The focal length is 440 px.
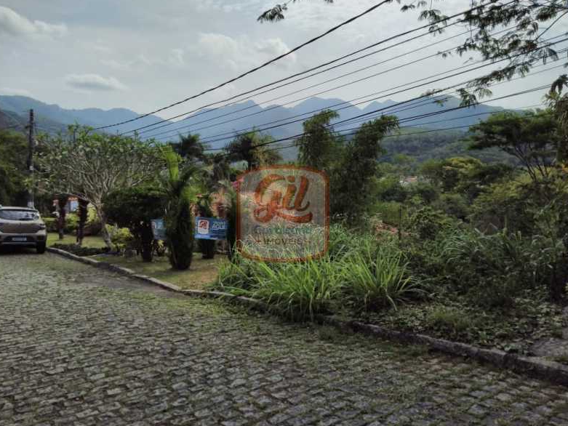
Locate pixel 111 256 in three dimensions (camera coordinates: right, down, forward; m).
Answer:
(-5.21, 1.31, 13.29)

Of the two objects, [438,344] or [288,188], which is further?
[288,188]

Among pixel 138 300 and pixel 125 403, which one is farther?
pixel 138 300

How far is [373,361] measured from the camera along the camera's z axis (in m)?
4.22

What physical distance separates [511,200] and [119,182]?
43.7 feet

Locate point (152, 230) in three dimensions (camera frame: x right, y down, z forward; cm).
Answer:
(-348, 45, 1163)

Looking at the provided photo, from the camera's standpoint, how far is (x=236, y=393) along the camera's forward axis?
346 cm

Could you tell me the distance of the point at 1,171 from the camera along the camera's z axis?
30097mm

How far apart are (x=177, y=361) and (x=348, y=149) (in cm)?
1256

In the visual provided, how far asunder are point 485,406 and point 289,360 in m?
1.75

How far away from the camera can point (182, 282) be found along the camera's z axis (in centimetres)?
894

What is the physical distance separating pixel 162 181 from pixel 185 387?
7.55m

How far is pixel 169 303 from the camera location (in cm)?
709

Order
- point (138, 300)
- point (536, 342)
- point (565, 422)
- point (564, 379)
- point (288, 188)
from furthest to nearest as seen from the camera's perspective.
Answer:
point (288, 188), point (138, 300), point (536, 342), point (564, 379), point (565, 422)

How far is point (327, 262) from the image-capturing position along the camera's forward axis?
695 cm

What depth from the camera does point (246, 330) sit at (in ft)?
17.7

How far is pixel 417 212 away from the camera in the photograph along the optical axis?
900 centimetres

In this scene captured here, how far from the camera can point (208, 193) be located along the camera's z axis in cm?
1186

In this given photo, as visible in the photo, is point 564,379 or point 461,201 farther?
point 461,201

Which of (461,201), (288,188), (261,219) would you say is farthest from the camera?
(461,201)

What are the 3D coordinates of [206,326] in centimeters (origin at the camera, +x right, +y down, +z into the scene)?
(-98, 144, 555)

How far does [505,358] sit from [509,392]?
62 centimetres

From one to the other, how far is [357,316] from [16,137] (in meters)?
44.8
